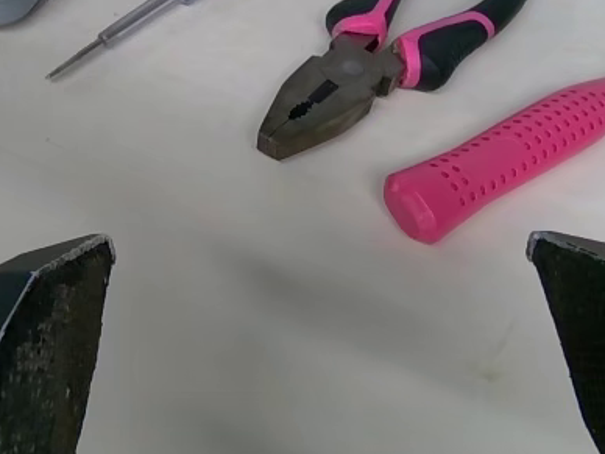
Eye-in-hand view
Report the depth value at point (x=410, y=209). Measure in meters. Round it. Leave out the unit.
0.18

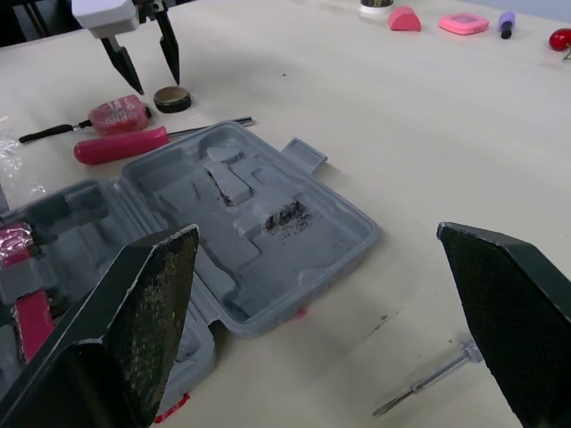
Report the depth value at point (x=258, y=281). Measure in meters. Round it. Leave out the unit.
0.22

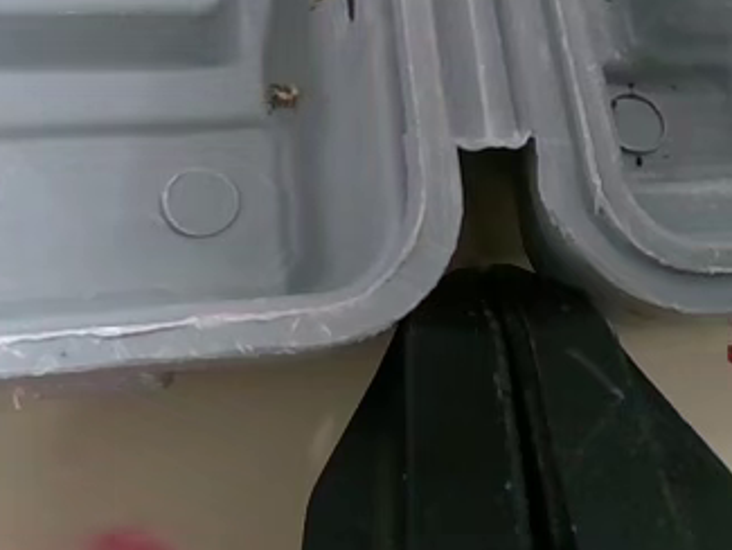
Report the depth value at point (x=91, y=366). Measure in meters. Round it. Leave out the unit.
0.07

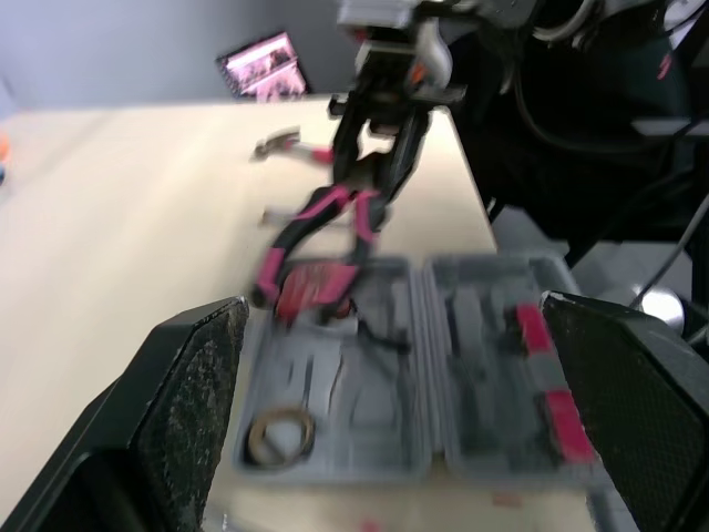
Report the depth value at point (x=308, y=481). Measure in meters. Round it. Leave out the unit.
0.25

